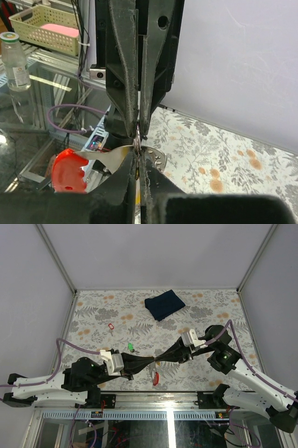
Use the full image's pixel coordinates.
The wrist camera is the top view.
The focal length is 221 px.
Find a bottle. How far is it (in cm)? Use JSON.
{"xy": [15, 59], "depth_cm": 61.8}
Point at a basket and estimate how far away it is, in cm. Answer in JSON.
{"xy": [45, 21], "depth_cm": 105.4}
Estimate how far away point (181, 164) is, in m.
0.620
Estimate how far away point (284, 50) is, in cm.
62.0
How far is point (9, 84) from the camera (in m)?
0.670
